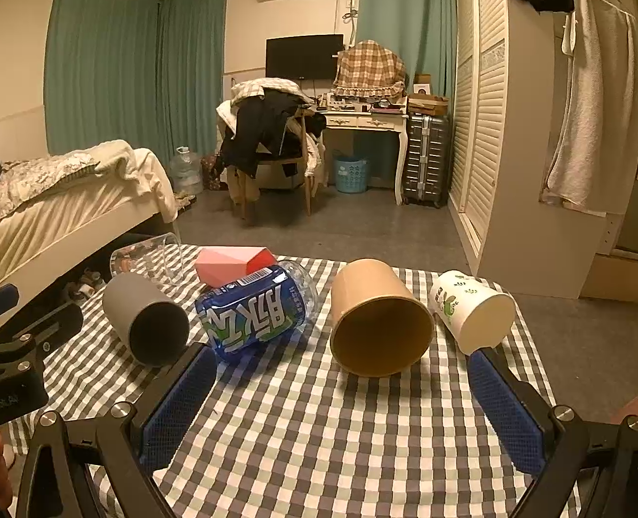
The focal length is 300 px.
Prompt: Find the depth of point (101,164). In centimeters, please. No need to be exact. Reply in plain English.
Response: The estimated depth of point (101,164) from the camera is 106 centimeters.

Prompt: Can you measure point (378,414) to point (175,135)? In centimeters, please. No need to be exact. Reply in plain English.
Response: Measured in 3D, the distance from point (378,414) to point (175,135) is 389 centimeters.

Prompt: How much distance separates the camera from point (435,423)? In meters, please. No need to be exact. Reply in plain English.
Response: From the lens, point (435,423) is about 0.21 meters away.

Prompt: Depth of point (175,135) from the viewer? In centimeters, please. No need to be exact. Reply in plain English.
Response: Seen from the camera, point (175,135) lies at a depth of 323 centimeters.

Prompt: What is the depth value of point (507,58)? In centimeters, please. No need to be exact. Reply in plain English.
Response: In camera coordinates, point (507,58) has a depth of 79 centimeters.

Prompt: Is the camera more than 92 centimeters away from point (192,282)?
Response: No.

